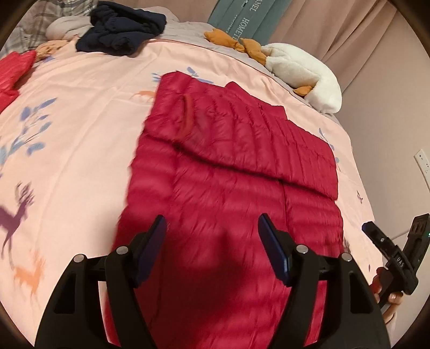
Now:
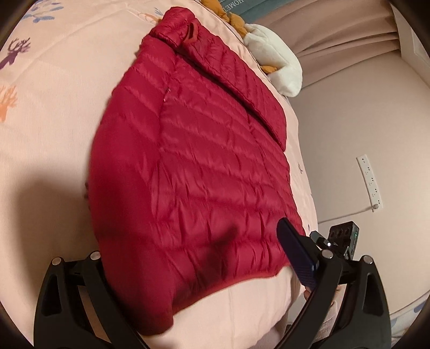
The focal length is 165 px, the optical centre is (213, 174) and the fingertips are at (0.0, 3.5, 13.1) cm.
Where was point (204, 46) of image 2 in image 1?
[204, 129]
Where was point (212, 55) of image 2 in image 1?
[219, 137]
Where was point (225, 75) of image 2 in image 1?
[241, 158]
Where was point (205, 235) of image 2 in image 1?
out of view
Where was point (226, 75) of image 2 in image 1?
[243, 156]
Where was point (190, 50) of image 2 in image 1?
[187, 147]
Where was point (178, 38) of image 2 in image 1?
[173, 128]
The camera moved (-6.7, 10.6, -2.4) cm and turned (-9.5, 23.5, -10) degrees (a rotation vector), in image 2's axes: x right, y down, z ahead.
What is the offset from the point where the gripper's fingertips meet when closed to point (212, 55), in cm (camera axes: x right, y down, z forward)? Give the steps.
Same point in image 1: (219, 137)
Lens distortion: large, but it has little effect on this depth
Without the rotation = (219, 137) rotated by (9.5, -23.5, 10) degrees = (157, 98)
Parallax in x = 157 − 212 = -55 px
Pixels from centre = 157 − 213 = -56 px
Depth = (focal length × move right − pixels from centre × move ahead) / parallax = (165 × (-6.7) − (-56) × (-2.4)) / (-55) = (-1105.5 − 134.4) / (-55) = -1239.9 / (-55) = 22.5 cm
Right of the camera ≈ 0.0 cm
Down from the camera ≈ -19.8 cm
Offset = (right, down, depth) − fingertips = (0.0, -19.8, 22.5) − (0.0, 3.5, 13.1) = (0.0, -23.3, 9.4) cm
Between the fingers? no
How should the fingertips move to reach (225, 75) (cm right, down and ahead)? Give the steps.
Same point in image 1: (241, 158)
Lens distortion: too large to triangulate
Estimated depth ≈ 24.1 cm
Right of the camera ≈ 2.1 cm
Down from the camera ≈ -16.6 cm
Offset = (right, down, depth) − fingertips = (2.1, -16.6, 24.1) − (0.0, 3.5, 13.1) = (2.1, -20.1, 11.0) cm
Between the fingers? no
